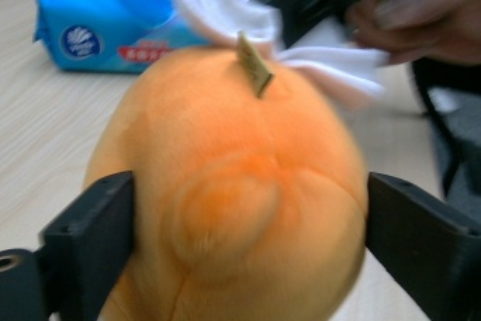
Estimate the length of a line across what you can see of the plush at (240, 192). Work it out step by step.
True size ≈ 6.7 cm
Edge pixels: (137, 192), (366, 192)
Size in pixels = 366 - 137 = 229 px
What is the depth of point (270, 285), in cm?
7.5
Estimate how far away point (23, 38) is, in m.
0.324
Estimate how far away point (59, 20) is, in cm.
24.9
